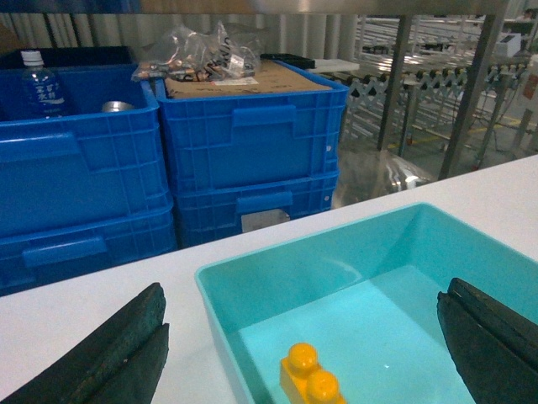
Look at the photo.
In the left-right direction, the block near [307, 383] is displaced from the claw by 2 cm right.
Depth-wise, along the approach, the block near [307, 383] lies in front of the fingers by 9 cm.
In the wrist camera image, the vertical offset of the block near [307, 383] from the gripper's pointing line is 19 cm down.
